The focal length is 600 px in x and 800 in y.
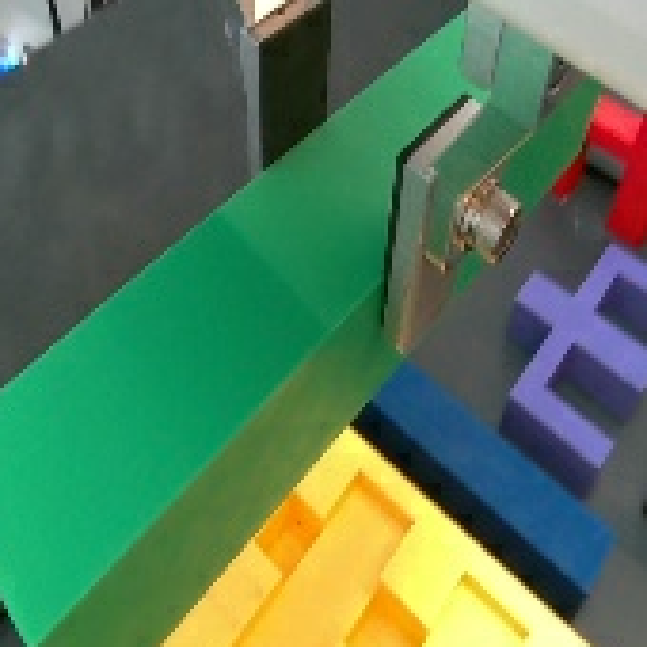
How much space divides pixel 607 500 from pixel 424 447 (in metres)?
0.133

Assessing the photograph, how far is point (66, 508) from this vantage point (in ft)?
0.364

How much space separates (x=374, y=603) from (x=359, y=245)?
0.220 m

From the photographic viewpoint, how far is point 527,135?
0.128 m

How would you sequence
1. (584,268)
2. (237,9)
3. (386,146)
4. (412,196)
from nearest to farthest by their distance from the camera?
(412,196), (237,9), (386,146), (584,268)

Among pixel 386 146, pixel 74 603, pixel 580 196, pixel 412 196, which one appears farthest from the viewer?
pixel 580 196

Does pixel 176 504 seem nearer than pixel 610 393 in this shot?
Yes

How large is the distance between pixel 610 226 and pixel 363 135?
44.0 cm

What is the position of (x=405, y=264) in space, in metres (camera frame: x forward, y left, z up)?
(0.134, -0.018, 0.010)

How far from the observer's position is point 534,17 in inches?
2.66

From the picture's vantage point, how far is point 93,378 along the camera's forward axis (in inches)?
4.93

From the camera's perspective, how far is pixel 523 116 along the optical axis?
0.409 ft

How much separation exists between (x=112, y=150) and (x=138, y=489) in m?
0.337

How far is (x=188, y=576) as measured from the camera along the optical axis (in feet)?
0.434

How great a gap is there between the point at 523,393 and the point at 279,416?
313mm

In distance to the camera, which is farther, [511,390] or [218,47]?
[218,47]

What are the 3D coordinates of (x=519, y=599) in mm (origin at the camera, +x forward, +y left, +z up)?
(310, -103, -109)

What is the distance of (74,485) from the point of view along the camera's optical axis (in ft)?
0.371

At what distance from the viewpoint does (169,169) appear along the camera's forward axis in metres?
0.434

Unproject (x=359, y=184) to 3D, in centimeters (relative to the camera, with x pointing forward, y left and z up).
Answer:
(16.2, -1.0, 2.8)

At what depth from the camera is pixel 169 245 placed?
43.1 centimetres

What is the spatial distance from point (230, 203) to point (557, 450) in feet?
1.039

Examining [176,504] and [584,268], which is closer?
[176,504]
